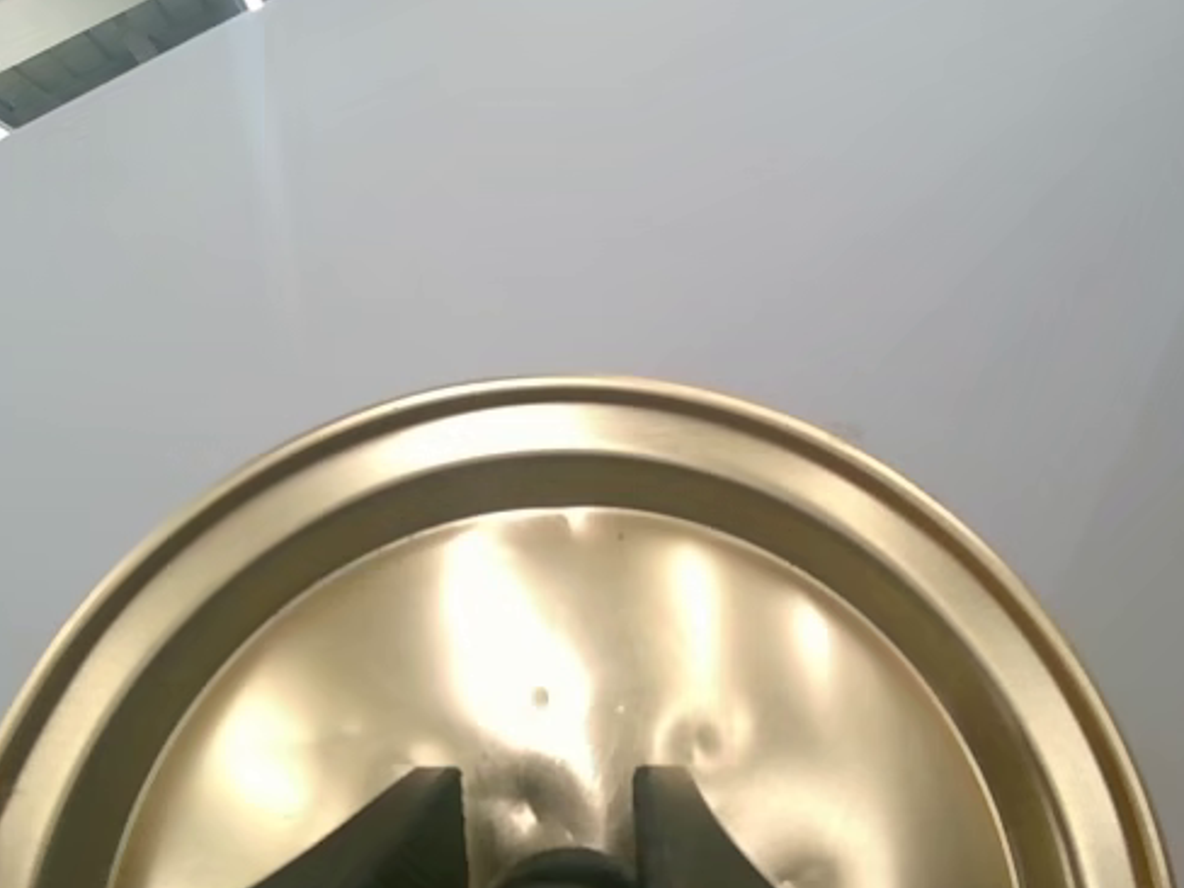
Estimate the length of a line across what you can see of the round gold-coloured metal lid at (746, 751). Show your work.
Physical span: about 15.8 cm
Edge pixels: (35, 675), (1143, 794)
Span in pixels = sqrt((1143 - 35)^2 + (794 - 675)^2) = 1114 px
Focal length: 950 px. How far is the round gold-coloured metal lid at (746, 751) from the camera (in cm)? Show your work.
Depth = focal length * physical span / span in pixels = 950 * 15.8 / 1114 = 13.5 cm
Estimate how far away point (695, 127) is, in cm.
42.9
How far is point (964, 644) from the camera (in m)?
0.138
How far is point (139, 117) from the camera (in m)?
0.333
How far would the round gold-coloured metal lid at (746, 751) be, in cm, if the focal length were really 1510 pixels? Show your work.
Depth = focal length * physical span / span in pixels = 1510 * 15.8 / 1114 = 21.4 cm
